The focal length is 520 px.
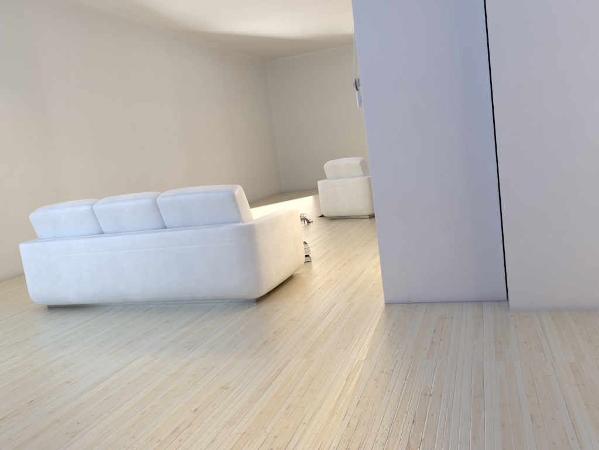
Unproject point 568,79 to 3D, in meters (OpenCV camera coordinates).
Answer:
(1.33, -0.71, 2.56)

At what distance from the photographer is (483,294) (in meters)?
3.05

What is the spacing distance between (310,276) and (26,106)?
180 inches

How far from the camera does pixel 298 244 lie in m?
4.22

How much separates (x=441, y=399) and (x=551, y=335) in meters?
0.81

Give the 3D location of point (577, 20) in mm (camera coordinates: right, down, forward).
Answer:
(1340, -987, 2504)

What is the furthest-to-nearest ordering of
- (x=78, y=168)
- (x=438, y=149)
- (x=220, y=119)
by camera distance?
(x=220, y=119) → (x=78, y=168) → (x=438, y=149)

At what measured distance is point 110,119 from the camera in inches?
313

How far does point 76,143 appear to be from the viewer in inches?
285

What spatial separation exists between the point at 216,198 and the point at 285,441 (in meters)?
2.07

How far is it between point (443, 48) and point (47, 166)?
5.59 metres

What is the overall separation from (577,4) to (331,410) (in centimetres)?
220

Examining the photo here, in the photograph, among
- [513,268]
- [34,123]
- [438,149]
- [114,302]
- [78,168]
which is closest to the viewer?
[513,268]

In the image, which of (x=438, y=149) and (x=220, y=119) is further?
(x=220, y=119)

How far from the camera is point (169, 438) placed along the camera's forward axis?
1955mm

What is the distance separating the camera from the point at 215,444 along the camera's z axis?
187cm

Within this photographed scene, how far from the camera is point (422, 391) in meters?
2.07

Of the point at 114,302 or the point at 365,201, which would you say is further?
the point at 365,201

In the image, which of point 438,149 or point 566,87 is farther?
point 438,149

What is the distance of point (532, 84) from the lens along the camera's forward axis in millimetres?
2611

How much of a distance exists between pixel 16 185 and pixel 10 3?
2.26 meters

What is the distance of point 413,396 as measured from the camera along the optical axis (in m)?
2.03

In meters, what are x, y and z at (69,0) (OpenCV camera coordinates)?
(-3.25, -3.17, 7.32)
